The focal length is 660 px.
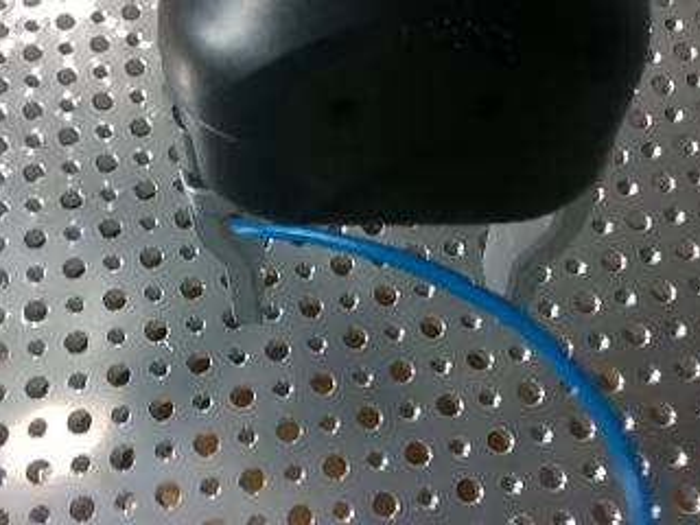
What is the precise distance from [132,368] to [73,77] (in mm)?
130

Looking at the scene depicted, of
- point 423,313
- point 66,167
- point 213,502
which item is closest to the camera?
point 213,502

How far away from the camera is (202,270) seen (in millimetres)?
247

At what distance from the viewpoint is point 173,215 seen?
0.835 ft

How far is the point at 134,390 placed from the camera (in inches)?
9.08

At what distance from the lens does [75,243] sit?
0.817 feet

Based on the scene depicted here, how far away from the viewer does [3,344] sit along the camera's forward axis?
236 mm

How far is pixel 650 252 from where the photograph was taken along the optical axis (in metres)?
0.254

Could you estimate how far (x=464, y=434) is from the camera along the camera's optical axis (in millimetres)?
228

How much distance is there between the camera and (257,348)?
0.776 ft

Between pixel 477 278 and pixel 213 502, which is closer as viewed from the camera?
pixel 213 502

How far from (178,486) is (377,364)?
80mm

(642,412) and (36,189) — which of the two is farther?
(36,189)

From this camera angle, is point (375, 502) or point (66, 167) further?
point (66, 167)

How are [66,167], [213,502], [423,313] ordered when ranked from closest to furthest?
[213,502] < [423,313] < [66,167]

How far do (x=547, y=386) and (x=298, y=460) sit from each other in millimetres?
90

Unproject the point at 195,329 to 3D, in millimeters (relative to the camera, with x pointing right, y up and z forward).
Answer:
(-58, -25, 246)

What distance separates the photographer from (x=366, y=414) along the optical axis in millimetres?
232

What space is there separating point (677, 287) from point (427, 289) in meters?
0.090

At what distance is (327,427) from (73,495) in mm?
87

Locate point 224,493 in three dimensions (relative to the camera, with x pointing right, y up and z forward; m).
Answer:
(-0.042, -0.077, 0.219)

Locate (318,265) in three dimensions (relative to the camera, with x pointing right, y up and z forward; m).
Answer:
(-0.012, -0.001, 0.248)

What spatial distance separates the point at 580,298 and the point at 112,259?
176 millimetres
